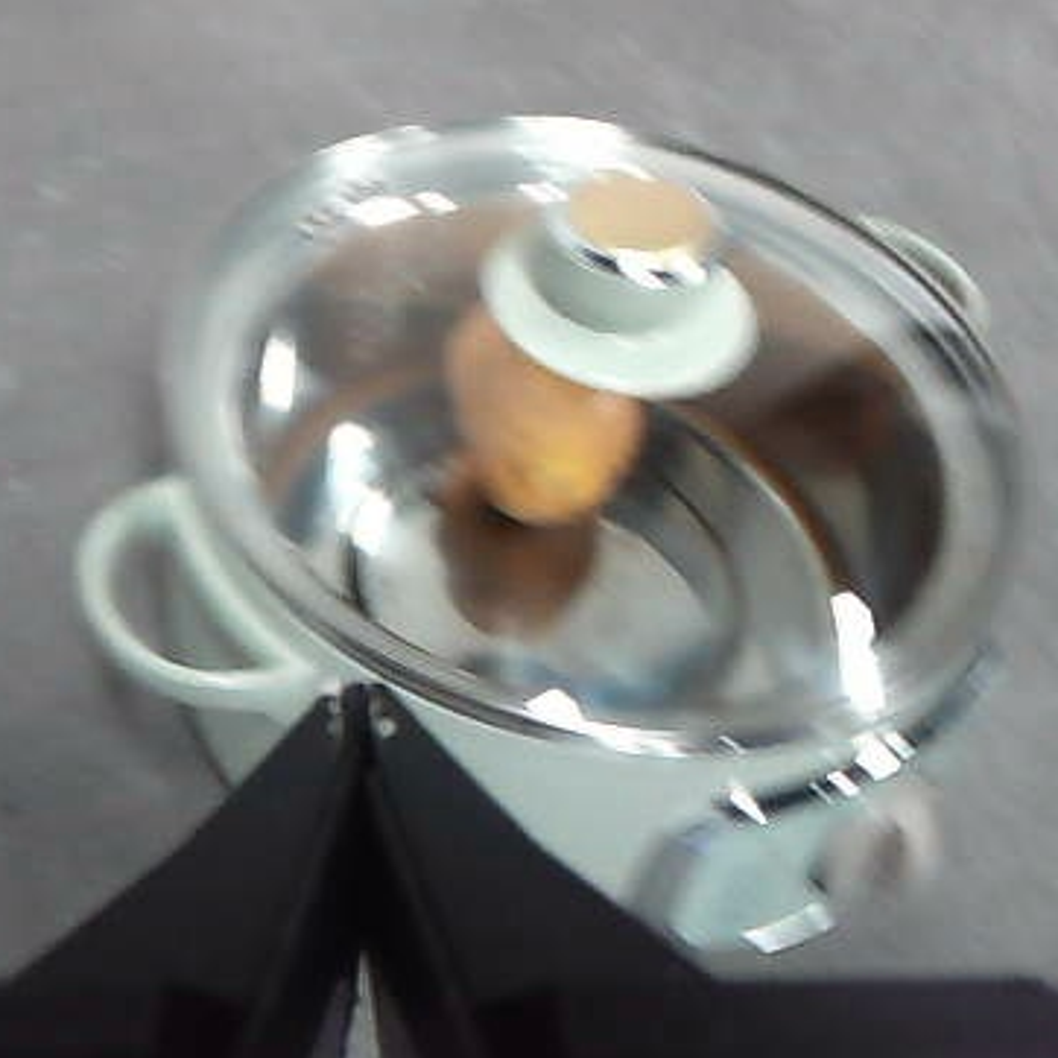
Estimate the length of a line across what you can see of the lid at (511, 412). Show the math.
Actual size ≈ 23.3 cm
Edges: (177, 321), (1006, 547)
Size in pixels = √((1006 − 177)² + (547 − 321)²) = 859 px
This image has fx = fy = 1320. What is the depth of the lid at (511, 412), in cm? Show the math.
Depth = focal length × actual size ÷ size in pixels = 1320 × 23.3 ÷ 859 = 35.8 cm
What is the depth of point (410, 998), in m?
0.094
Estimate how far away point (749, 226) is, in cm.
43.9
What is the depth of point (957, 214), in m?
0.666
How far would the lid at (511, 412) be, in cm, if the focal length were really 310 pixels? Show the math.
Depth = focal length × actual size ÷ size in pixels = 310 × 23.3 ÷ 859 = 8.4 cm
